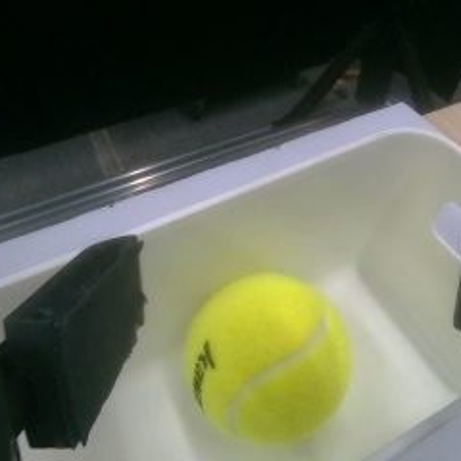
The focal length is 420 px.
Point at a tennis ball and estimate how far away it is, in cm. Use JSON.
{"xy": [271, 358], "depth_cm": 15.0}
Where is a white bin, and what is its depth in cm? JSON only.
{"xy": [392, 173], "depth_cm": 19.4}
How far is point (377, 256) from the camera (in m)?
0.235
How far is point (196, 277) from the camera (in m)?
0.173
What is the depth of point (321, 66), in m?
1.428
